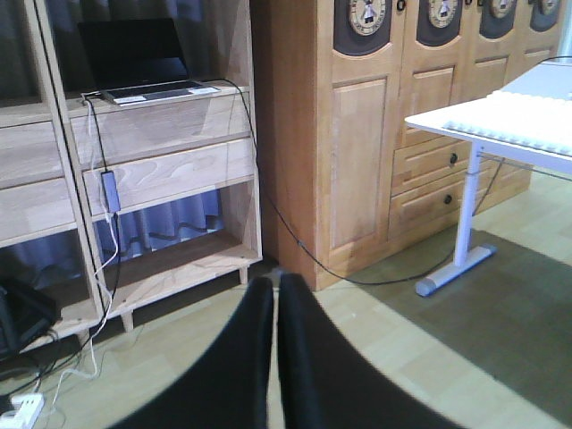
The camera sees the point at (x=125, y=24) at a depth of 1.4 m.
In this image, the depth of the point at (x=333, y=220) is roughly 1.6 m.
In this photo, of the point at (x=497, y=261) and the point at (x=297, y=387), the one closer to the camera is the point at (x=297, y=387).
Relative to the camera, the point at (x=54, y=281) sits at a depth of 1.6 m.
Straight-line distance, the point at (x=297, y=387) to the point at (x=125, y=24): 1.5 m.
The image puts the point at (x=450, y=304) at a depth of 1.6 m.
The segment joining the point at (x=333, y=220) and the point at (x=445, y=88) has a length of 0.7 m.
